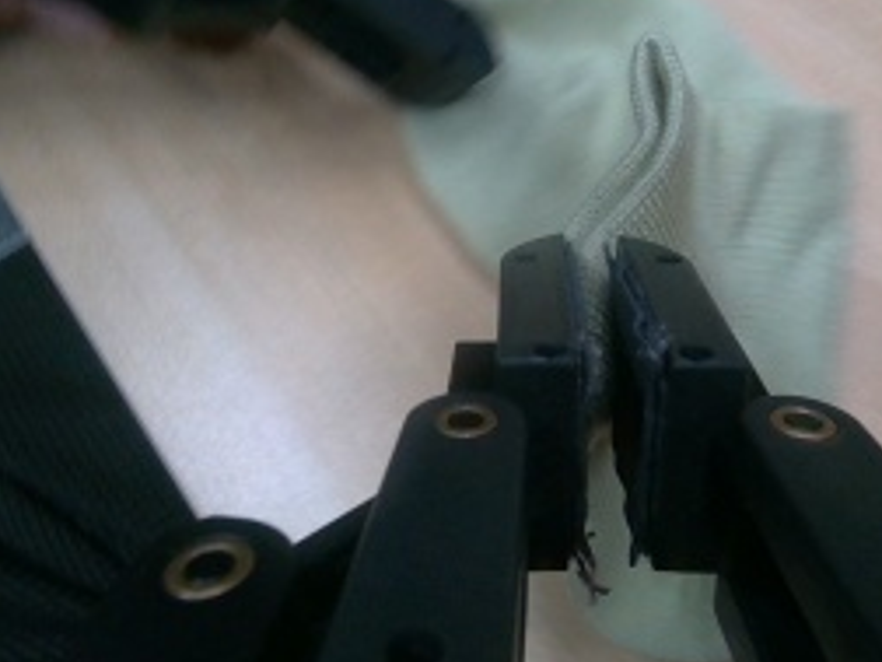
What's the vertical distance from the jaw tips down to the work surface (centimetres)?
roughly 4.6 cm

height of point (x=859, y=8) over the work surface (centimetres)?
roughly 0.0 cm

